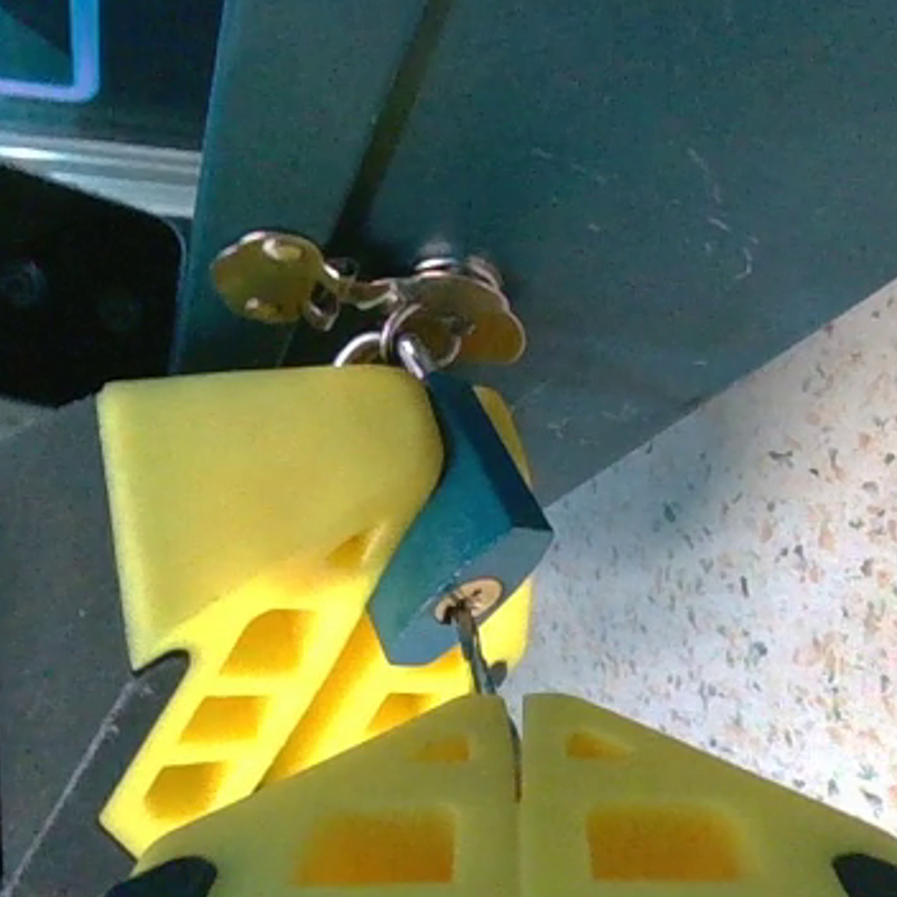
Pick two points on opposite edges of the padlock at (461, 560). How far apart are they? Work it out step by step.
Real size ≈ 2.7 cm
Edges: (444, 652), (489, 417)
Apparent size = √((489 − 444)² + (652 − 417)²) = 239 px
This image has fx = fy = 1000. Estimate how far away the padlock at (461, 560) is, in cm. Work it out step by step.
Depth = focal length × real size / apparent size = 1000 × 2.7 / 239 = 11.3 cm
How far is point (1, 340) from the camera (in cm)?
16.5
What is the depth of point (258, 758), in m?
0.12
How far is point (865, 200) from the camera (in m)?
0.10
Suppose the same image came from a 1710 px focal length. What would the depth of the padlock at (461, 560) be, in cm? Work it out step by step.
Depth = focal length × real size / apparent size = 1710 × 2.7 / 239 = 19.3 cm
